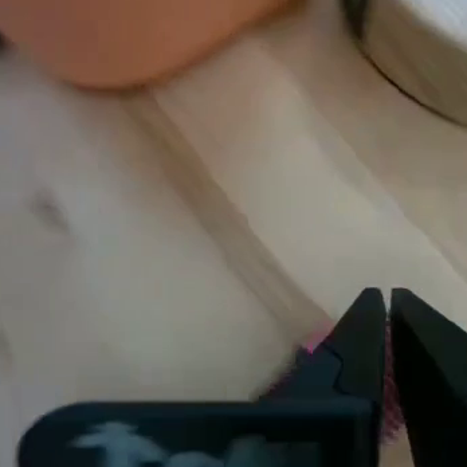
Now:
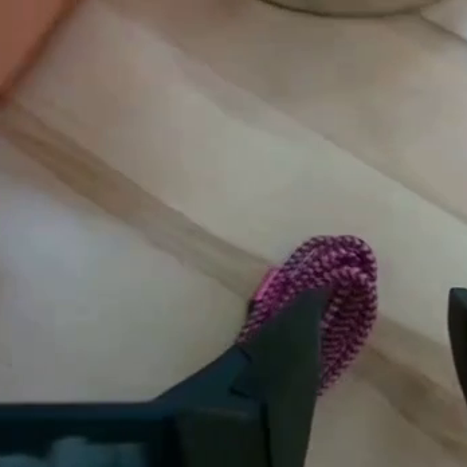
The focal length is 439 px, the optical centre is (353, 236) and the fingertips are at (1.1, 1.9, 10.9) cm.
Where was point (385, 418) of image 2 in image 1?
out of view
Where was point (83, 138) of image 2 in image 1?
[201, 149]
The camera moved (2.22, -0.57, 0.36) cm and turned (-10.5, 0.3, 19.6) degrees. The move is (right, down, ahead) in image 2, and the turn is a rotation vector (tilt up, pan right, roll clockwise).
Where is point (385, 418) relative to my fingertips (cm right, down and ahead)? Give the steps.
Same point in image 1: out of view, so can't triangulate
Depth by eye: about 12.2 cm
Right of the camera = (x - centre x) * depth / focal length = (385 - 353) * 12.2 / 439 = 0.9 cm
Down from the camera = (y - centre y) * depth / focal length = (418 - 236) * 12.2 / 439 = 5.1 cm
From the fingertips = (right, down, depth) - fingertips = (0.9, 5.1, 12.2) - (1.1, 1.9, 10.9) = (-0.2, 3.2, 1.3) cm
Between the fingers? no
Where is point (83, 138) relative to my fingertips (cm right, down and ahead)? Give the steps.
Same point in image 1: (201, 149)
Lens distortion: small
Without the rotation = (201, 149) rotated by (10.5, -0.3, -19.6) degrees = (156, 123)
Shift in x = 156 - 83 = 73 px
Pixels from centre = 156 - 353 = -197 px
Depth = (focal length * move right - pixels from centre * move ahead) / shift = (439 * 2.22 - (-197) * 0.36) / 73 = (974.58 - (-70.92)) / 73 = 1045.5 / 73 = 14.3 cm
Right of the camera: about -8.9 cm
Down from the camera: about -3.3 cm
From the fingertips = (right, down, depth) - fingertips = (-8.9, -3.3, 14.3) - (1.1, 1.9, 10.9) = (-10.0, -5.2, 3.4) cm
Between the fingers? no
